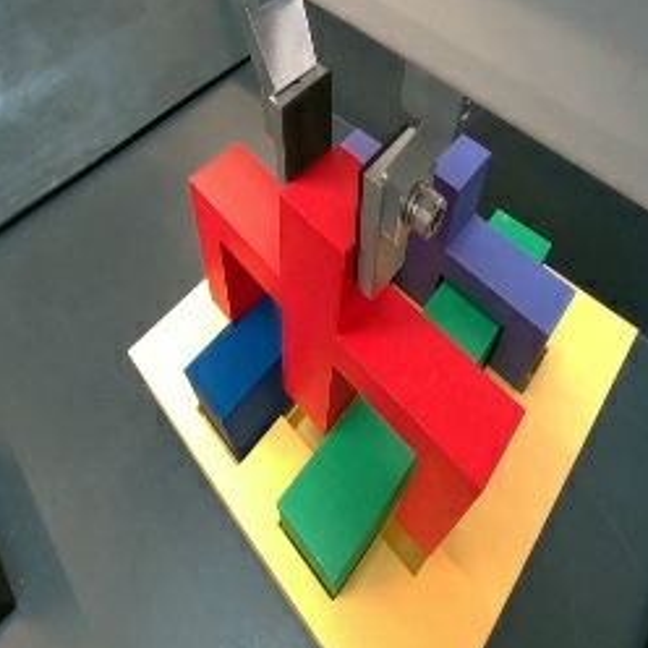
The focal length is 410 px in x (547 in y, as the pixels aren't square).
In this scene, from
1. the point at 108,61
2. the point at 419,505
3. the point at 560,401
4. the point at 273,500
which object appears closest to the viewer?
the point at 419,505

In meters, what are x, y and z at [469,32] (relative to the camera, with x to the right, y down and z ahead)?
(0.025, -0.038, 0.070)

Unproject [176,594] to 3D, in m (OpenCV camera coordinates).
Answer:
(-0.090, 0.124, 0.247)

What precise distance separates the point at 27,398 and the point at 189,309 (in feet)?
0.499

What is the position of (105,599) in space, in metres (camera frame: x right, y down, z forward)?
(-0.134, 0.127, 0.246)

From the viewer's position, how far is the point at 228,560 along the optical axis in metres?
0.254

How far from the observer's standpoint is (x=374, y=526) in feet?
0.622

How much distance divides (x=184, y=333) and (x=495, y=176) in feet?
0.909

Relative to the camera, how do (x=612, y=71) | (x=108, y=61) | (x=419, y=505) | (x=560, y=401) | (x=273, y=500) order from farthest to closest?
(x=108, y=61) > (x=560, y=401) > (x=273, y=500) > (x=419, y=505) > (x=612, y=71)

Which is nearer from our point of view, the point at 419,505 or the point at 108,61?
the point at 419,505

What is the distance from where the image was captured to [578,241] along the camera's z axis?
32.6 cm

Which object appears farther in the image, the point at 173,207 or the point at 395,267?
the point at 173,207

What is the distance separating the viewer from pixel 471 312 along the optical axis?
0.764ft

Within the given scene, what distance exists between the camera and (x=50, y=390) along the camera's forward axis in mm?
312

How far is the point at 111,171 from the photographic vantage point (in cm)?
42.8

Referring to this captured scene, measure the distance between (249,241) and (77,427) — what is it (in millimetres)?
214

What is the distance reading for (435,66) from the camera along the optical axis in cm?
7.7

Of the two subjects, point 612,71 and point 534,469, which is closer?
point 612,71

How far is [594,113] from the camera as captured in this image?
0.062 metres

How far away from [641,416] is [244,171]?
0.297 m

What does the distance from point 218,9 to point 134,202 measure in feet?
0.734

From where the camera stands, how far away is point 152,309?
344mm

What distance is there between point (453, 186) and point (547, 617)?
0.633 feet
